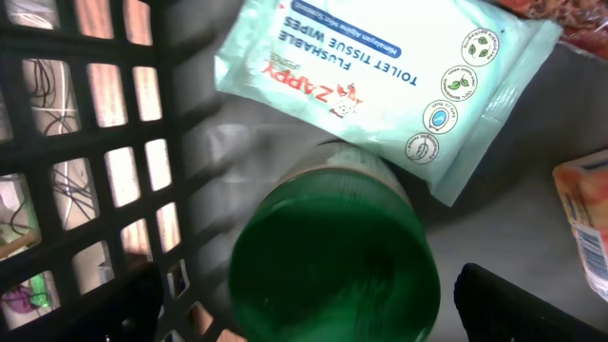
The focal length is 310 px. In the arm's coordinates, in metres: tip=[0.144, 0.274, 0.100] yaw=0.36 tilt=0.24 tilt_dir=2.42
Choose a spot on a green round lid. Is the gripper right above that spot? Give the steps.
Green round lid: pixel (334, 279)
Going straight down, the gripper lands at: (303, 280)
Error right in the picture ≈ 0.010 m
Error up in the picture ≈ 0.003 m
Picture right, in the arm's axes = (cos(yaw), sin(yaw)) = (cos(0.36), sin(0.36)) = (0.936, 0.352)
Picture up, in the arm's axes = (-sin(yaw), cos(yaw)) = (-0.352, 0.936)
Move = error right × picture right + error up × picture up = 0.010 × (0.936, 0.352) + 0.003 × (-0.352, 0.936) = (0.008, 0.006) m
Target = tip + move = (0.144, 0.274) + (0.008, 0.006) = (0.152, 0.280) m
Distance to move = √(0.008² + 0.006²) = 0.010 m
Lined up (within 0.02 m)? 0.010 < 0.02, so yes
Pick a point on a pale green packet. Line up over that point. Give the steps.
Pale green packet: pixel (404, 74)
Going straight down, the gripper lands at: (303, 280)
Error right in the picture ≈ 0.035 m
Error up in the picture ≈ 0.064 m
Picture right, in the arm's axes = (cos(yaw), sin(yaw)) = (cos(0.36), sin(0.36)) = (0.936, 0.352)
Picture up, in the arm's axes = (-sin(yaw), cos(yaw)) = (-0.352, 0.936)
Move = error right × picture right + error up × picture up = 0.035 × (0.936, 0.352) + 0.064 × (-0.352, 0.936) = (0.010, 0.072) m
Target = tip + move = (0.144, 0.274) + (0.010, 0.072) = (0.154, 0.346) m
Distance to move = √(0.010² + 0.072²) = 0.073 m
Lined up already (within 0.02 m)? 0.073 ≥ 0.02, so no
